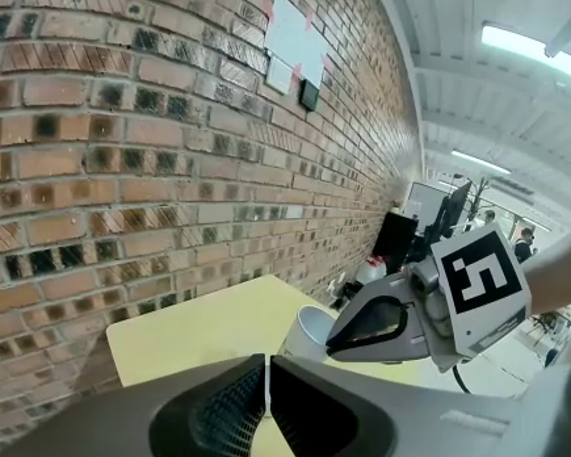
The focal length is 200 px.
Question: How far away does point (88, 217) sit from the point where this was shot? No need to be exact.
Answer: Roughly 27 centimeters.

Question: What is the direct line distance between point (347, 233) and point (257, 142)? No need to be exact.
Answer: Estimated: 108 centimeters.

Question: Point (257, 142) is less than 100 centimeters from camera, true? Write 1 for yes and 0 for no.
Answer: 1

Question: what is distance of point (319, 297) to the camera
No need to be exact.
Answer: It's about 148 centimeters away.

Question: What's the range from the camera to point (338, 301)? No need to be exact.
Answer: Its depth is about 192 centimeters.

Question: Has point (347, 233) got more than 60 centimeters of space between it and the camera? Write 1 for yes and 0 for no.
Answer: 1

